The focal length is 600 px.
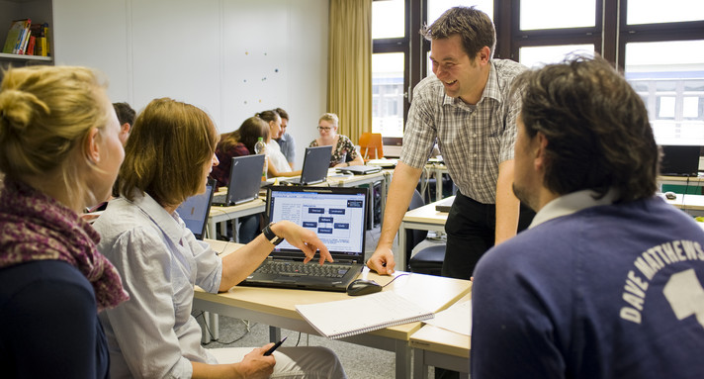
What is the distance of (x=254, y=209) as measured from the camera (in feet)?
13.0

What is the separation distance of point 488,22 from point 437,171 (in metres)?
4.50

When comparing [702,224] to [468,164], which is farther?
[702,224]

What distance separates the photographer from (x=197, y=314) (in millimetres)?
3850

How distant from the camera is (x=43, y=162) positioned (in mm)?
926

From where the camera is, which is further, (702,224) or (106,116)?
(702,224)

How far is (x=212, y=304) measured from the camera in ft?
6.16

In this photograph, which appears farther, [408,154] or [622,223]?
[408,154]

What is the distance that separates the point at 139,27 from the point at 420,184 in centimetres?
343

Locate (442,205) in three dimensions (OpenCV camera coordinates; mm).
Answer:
(551, 96, 3645)

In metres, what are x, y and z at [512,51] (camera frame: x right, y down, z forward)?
(2.17, -1.85, 8.07)

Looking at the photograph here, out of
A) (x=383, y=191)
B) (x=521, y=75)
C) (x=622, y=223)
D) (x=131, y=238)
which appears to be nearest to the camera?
(x=622, y=223)

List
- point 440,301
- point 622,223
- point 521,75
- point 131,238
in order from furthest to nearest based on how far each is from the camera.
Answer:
point 440,301 → point 131,238 → point 521,75 → point 622,223

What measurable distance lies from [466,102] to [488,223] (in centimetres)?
47

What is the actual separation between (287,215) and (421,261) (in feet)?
4.03

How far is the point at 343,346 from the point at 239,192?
126 centimetres

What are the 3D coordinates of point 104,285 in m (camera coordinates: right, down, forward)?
(-0.42, 0.16, 1.02)

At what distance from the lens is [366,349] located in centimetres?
322

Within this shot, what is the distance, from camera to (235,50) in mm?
7211

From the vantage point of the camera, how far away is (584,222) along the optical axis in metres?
0.82

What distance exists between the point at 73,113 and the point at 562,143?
74cm

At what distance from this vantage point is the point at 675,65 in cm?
741

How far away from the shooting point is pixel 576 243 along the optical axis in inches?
31.0
